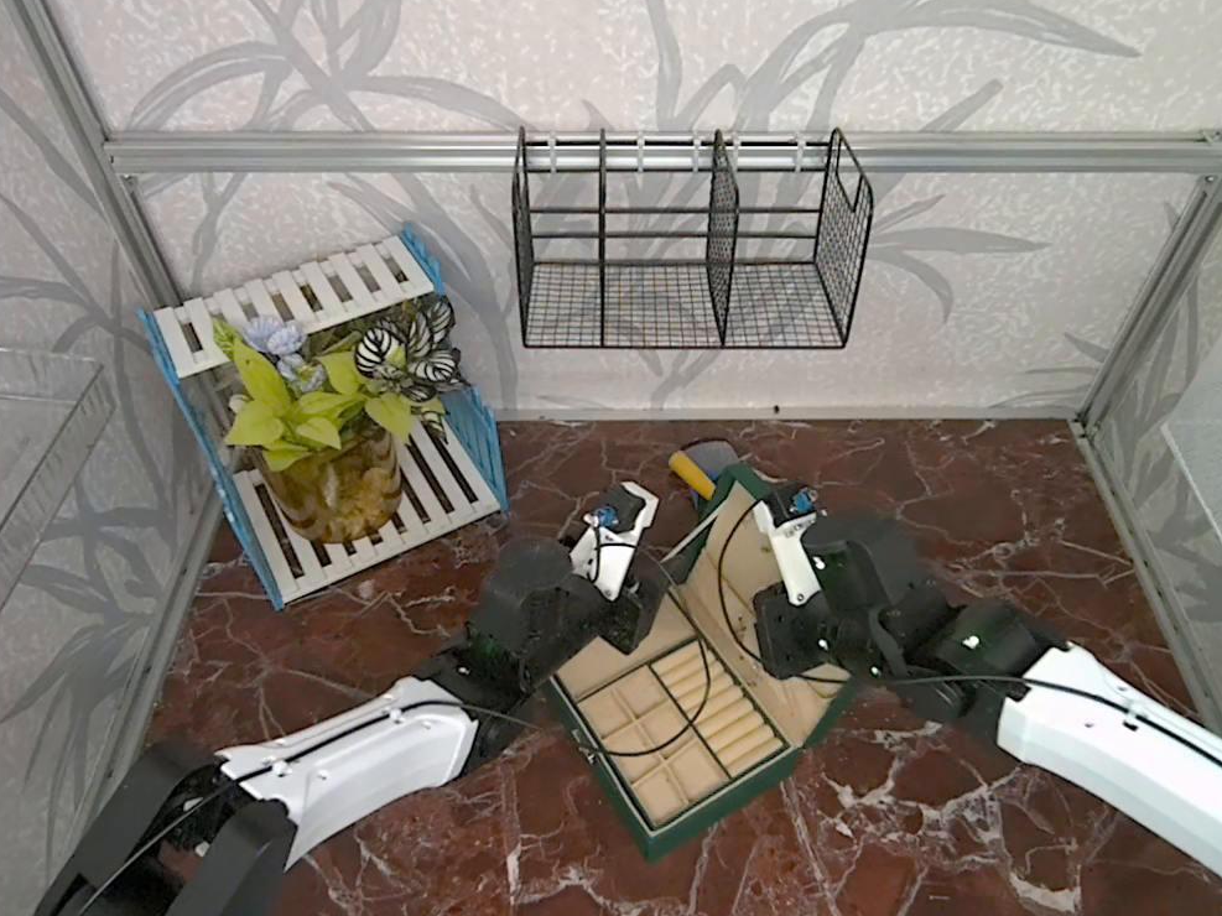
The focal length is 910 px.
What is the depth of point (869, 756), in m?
0.93
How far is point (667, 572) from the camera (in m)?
0.78
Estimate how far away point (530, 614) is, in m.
0.66
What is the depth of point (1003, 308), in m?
1.16
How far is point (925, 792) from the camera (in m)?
0.90
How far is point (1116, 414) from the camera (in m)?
1.23
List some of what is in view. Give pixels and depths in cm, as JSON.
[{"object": "yellow handled brush", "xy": [700, 463], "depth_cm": 115.4}, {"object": "potted plant glass vase", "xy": [327, 419], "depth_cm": 88.1}, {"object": "black wire basket", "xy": [620, 241], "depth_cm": 108.1}, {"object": "white blue slatted crate", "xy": [452, 475], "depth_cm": 114.2}]
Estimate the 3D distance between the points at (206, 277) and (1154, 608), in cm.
119.2
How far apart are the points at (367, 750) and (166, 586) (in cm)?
70.8
